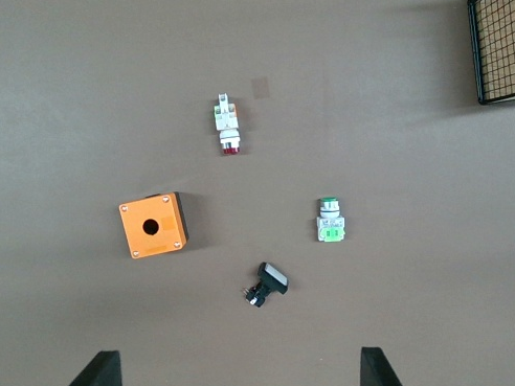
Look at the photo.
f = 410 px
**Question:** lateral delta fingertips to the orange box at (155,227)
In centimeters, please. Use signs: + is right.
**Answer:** -15

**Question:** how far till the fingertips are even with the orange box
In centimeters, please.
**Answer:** 39

